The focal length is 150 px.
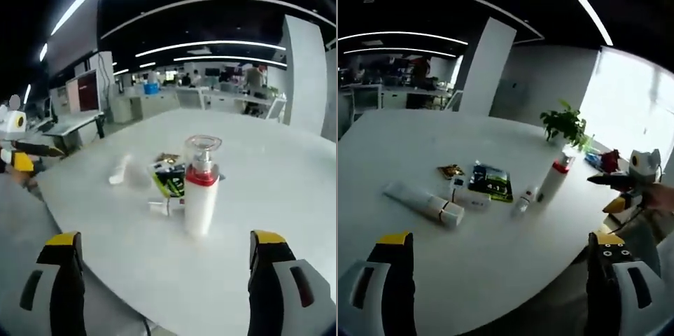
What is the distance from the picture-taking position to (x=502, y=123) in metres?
1.232

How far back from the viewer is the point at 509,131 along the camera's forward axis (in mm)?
1006

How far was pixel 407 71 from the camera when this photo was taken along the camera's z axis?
3263mm

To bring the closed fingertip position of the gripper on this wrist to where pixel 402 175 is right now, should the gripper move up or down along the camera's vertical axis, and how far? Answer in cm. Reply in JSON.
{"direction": "up", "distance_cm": 3.1}

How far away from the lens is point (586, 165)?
3.119 ft

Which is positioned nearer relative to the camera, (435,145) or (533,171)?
(435,145)

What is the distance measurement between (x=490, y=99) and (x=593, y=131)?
2169mm

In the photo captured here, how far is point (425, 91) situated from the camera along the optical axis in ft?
6.997

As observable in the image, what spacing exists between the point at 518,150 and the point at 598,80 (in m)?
2.470

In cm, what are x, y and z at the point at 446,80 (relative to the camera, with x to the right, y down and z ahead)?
(-233.9, -352.9, 483.7)

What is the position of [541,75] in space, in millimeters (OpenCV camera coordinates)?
(790, -2021, 2717)

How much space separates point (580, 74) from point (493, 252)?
9.943ft

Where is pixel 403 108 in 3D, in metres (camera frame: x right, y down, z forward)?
(-1.586, -0.936, 1.760)

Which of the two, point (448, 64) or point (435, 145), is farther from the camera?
point (448, 64)

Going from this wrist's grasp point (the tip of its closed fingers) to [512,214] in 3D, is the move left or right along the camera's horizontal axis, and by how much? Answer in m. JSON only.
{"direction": "right", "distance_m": 0.023}

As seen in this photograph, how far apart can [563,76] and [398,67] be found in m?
4.831

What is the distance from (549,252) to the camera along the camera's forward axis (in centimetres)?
26.7

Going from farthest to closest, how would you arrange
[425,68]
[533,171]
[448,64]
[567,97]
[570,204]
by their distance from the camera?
1. [448,64]
2. [425,68]
3. [567,97]
4. [533,171]
5. [570,204]

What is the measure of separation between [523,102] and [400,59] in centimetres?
425.9

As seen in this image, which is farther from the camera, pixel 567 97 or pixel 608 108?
pixel 567 97

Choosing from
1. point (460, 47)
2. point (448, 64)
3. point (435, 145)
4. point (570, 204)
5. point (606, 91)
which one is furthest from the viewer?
point (448, 64)

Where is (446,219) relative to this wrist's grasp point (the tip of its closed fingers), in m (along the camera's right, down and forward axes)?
(-0.101, 0.044, 0.119)

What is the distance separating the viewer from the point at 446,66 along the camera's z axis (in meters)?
4.563

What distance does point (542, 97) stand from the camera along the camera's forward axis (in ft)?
9.155

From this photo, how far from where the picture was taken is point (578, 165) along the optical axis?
885 mm

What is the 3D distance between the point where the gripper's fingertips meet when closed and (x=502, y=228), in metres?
0.185

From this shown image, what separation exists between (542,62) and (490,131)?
2.912 metres
